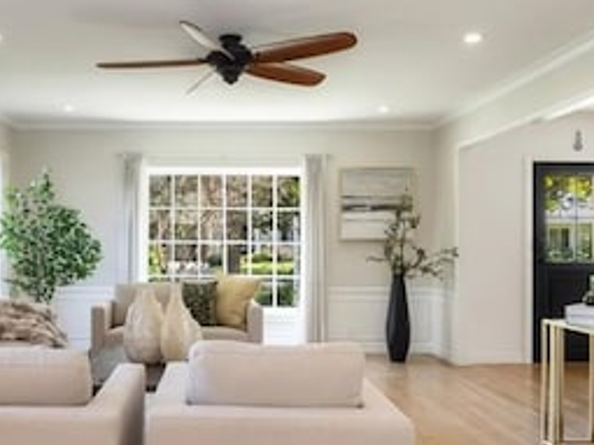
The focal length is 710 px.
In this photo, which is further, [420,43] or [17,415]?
[420,43]

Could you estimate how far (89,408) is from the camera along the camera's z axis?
2.10 meters

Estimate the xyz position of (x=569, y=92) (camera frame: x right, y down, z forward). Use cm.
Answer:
(176, -85, 493)

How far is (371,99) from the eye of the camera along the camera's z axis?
21.0ft

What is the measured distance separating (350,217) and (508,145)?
174 cm

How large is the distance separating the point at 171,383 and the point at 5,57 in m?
3.18

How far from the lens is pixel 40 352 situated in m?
2.13

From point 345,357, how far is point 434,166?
5872mm

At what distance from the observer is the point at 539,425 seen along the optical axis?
4928mm

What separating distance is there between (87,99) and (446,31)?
125 inches

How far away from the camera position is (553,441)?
4367mm

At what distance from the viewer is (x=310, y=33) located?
436 cm

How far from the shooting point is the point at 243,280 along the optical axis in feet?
19.9

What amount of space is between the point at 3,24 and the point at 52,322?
7.53 ft

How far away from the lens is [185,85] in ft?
18.4

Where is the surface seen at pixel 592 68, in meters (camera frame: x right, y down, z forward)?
(1.79, -0.94, 4.66)

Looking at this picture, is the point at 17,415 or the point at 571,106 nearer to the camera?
the point at 17,415

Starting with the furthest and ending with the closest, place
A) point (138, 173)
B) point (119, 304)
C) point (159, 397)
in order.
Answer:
1. point (138, 173)
2. point (119, 304)
3. point (159, 397)

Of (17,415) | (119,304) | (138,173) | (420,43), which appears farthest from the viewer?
(138,173)

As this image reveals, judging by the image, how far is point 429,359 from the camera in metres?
7.54

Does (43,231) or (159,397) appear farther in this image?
(43,231)

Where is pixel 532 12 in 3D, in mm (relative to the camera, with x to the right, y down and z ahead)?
(1275, -1155, 4143)

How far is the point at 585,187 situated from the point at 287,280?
3190 mm
